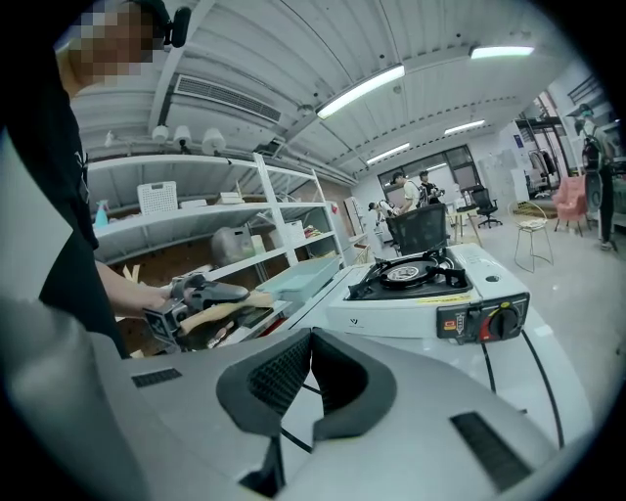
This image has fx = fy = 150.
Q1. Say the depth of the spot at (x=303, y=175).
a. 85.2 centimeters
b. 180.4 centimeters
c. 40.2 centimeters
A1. b

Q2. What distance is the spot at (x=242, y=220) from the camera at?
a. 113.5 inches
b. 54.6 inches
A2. b

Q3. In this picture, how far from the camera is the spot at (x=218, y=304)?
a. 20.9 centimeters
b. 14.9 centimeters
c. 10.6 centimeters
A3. a

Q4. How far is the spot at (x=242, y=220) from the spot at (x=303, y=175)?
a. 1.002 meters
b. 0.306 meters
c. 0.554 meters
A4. a

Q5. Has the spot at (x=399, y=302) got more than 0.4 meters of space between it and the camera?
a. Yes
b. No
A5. b

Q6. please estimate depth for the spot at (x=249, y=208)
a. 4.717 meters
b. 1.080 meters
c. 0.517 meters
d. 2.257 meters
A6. b

